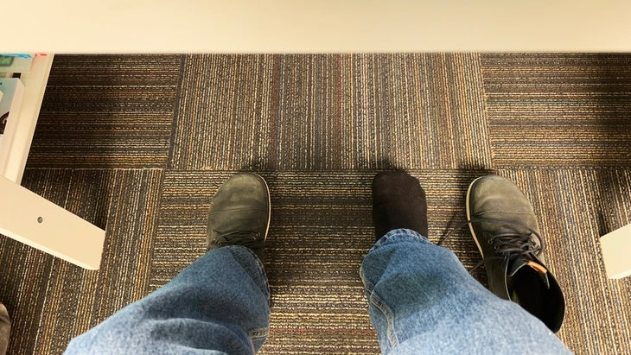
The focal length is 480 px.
The striped carpet tile at <330, 113> has a depth from the camera of 33.9 inches.
Measured from the camera, the black shoe at <513, 248> is 29.8 inches away.
The estimated depth of the shoe sole at <469, 216> from the camera is 31.4 inches.
